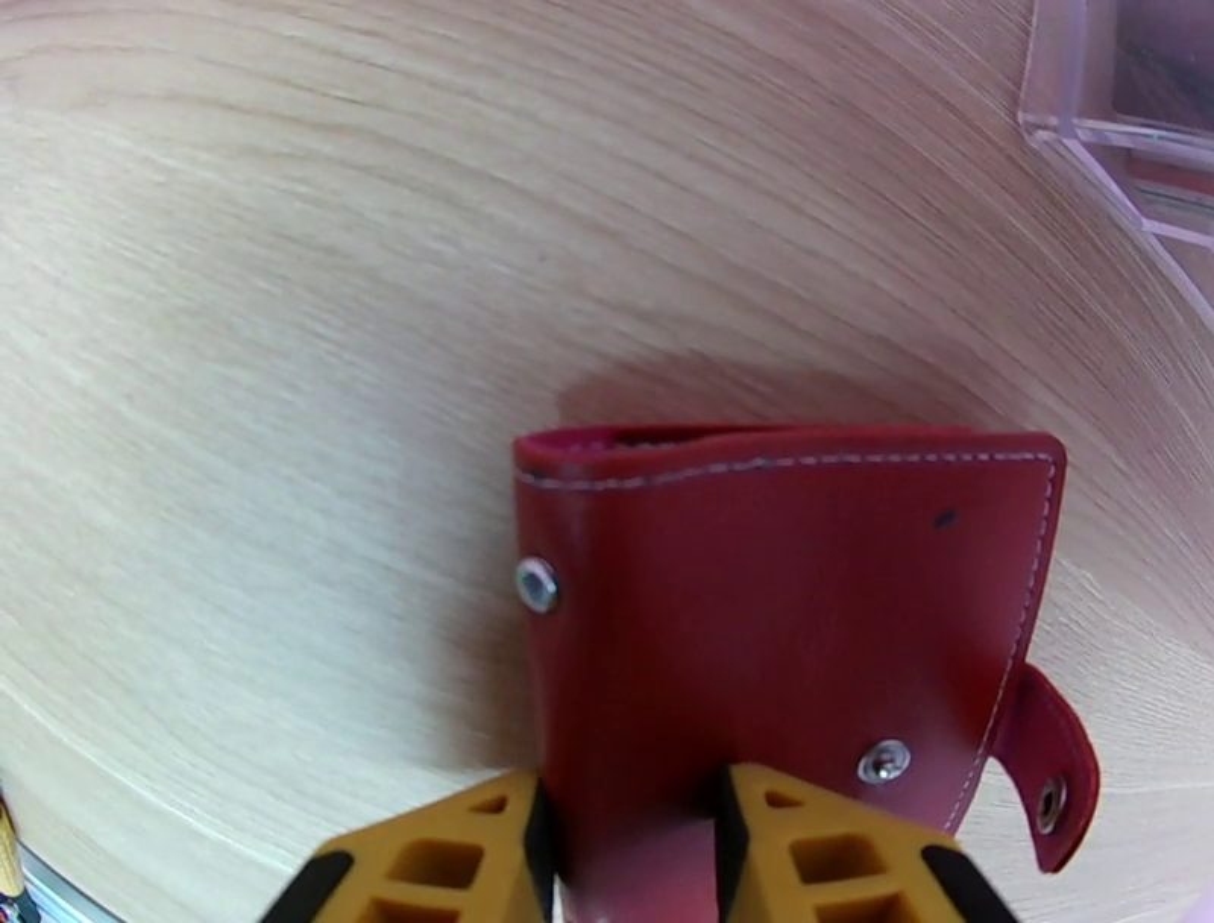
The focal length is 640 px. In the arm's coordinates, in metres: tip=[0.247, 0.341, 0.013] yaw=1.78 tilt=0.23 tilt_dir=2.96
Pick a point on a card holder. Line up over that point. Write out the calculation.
Card holder: at (789, 592)
Spot straight below the gripper: (643, 794)
Error right in the image ≈ 0.018 m
Error up in the image ≈ 0.036 m
Image right, in the arm's axes = (cos(yaw), sin(yaw)) = (cos(1.78), sin(1.78)) = (-0.208, 0.978)
Image up, in the arm's axes = (-sin(yaw), cos(yaw)) = (-0.978, -0.208)
Move = error right × image right + error up × image up = 0.018 × (-0.208, 0.978) + 0.036 × (-0.978, -0.208) = (-0.039, 0.010) m
New position = tip + move = (0.247, 0.341) + (-0.039, 0.010) = (0.208, 0.351) m
Distance to move = √((-0.039)² + 0.010²) = 0.040 m
Lined up before moving (within 0.02 m)? 0.040 ≥ 0.02, so no
